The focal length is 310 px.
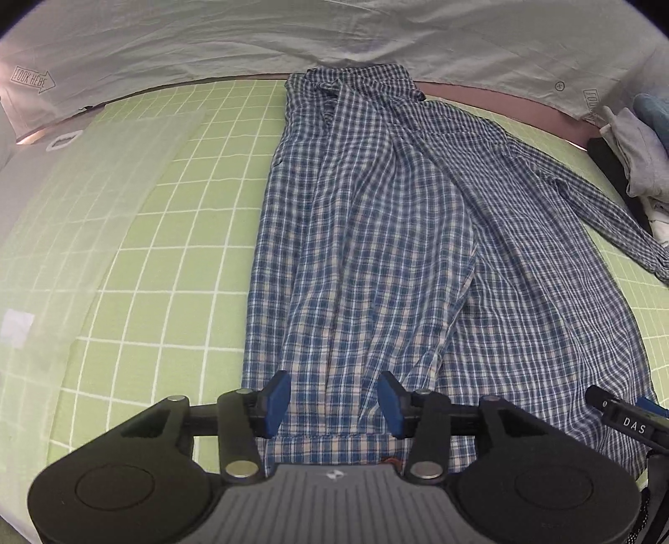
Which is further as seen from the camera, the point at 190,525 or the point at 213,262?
the point at 213,262

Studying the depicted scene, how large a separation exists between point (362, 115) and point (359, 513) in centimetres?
35.9

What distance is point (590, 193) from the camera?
0.373 m

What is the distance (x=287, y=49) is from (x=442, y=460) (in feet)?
1.977

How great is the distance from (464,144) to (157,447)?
18.42 inches

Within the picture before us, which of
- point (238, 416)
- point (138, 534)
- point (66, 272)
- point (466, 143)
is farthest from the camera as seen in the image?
point (466, 143)

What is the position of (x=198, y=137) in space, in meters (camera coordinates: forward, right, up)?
(0.338, -0.176, 0.217)

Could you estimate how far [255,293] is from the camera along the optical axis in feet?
0.751

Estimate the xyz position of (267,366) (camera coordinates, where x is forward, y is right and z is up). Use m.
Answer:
(0.204, -0.045, -0.042)

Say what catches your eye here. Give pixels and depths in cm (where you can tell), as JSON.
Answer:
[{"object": "pale printed sheet", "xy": [209, 46]}, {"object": "plaid shirt", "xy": [376, 234], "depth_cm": 25.1}]

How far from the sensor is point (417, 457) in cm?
6.4

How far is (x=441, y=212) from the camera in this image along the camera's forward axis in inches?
9.83

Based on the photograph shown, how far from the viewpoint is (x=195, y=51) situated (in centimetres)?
38.8

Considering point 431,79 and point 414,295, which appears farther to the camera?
point 431,79

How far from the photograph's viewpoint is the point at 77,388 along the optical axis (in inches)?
7.05

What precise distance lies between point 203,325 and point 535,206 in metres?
0.402

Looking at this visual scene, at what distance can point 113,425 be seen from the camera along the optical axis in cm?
17.2

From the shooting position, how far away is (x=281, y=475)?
5.8cm
